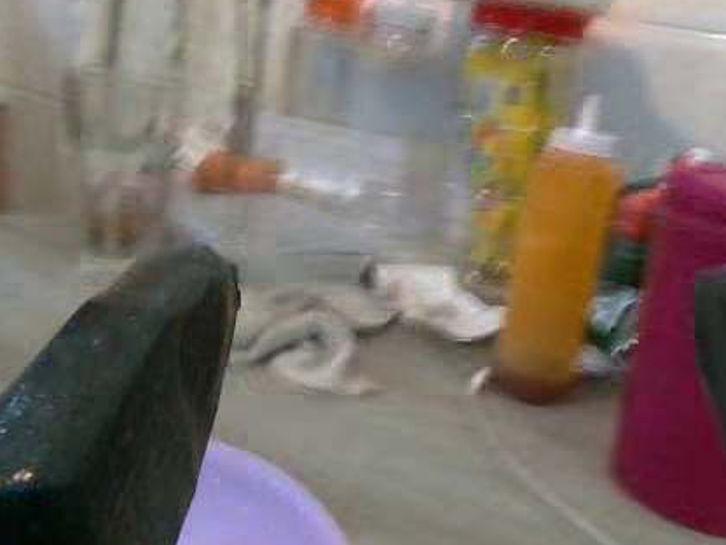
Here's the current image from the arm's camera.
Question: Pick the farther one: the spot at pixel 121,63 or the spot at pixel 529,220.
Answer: spot at pixel 121,63

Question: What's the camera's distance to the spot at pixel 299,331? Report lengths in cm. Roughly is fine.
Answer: 43

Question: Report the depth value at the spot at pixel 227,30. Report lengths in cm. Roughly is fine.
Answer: 87

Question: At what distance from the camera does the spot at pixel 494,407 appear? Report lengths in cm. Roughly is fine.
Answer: 42

